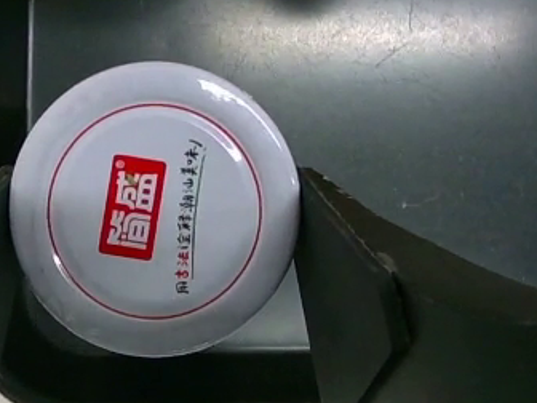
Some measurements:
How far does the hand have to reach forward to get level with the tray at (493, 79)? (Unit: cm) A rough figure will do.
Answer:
7 cm
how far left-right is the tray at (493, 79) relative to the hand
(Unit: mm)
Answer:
Right 121 mm
